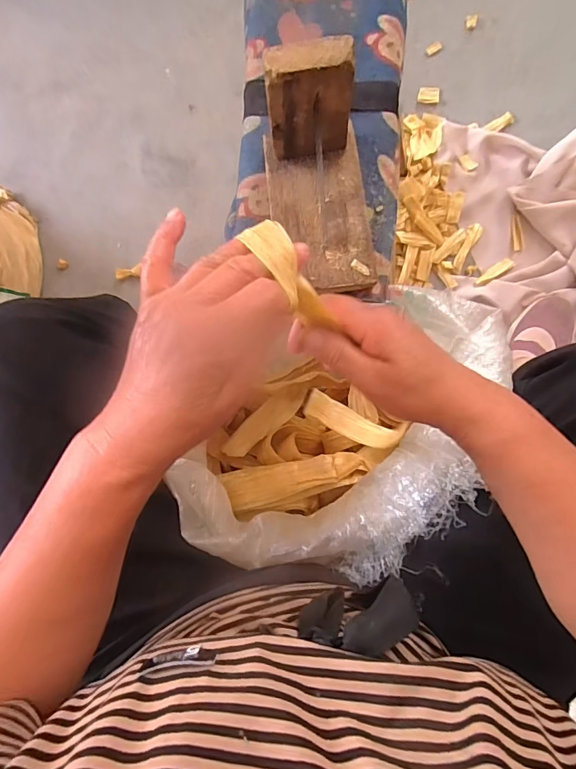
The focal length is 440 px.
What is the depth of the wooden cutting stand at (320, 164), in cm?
30.5
